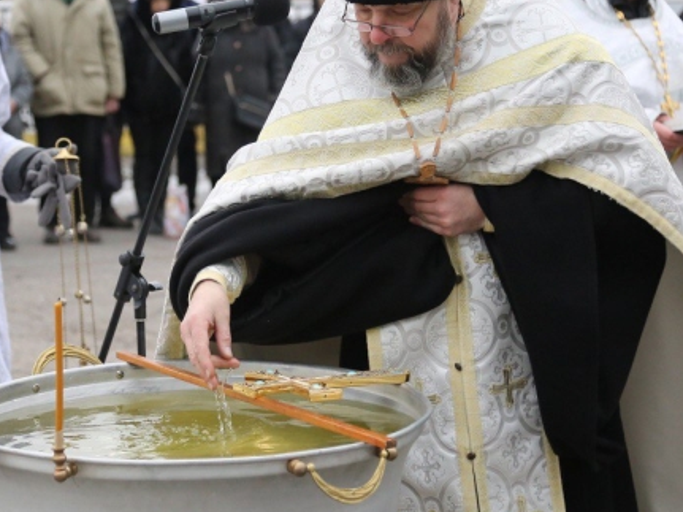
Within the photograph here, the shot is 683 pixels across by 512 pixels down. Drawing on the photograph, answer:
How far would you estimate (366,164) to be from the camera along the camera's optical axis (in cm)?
272

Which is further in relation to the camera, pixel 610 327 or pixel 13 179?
pixel 13 179

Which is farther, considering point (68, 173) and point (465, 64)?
point (68, 173)

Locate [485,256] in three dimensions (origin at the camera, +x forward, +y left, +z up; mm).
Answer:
(2815, -259, 0)

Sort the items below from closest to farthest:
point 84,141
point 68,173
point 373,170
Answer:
point 373,170, point 68,173, point 84,141

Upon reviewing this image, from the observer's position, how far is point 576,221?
274cm

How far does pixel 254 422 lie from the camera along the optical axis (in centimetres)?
253

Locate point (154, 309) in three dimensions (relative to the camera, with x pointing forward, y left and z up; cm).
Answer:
(957, 114, -33)

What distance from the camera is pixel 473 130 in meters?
2.73

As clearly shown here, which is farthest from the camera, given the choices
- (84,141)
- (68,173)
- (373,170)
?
(84,141)

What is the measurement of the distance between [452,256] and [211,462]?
93 centimetres

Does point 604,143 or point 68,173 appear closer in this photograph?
point 604,143

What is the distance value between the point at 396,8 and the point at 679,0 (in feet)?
34.7

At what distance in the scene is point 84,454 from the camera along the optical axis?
227 cm

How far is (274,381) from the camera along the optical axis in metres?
2.49

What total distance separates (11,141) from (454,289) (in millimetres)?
1806

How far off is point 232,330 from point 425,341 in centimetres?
35

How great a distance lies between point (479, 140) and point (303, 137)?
33 cm

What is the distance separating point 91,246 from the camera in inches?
441

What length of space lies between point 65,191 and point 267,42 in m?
7.93

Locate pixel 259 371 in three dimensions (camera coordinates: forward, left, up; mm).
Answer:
(2641, 139, -195)

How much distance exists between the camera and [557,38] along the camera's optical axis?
280cm

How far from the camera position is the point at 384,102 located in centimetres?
280
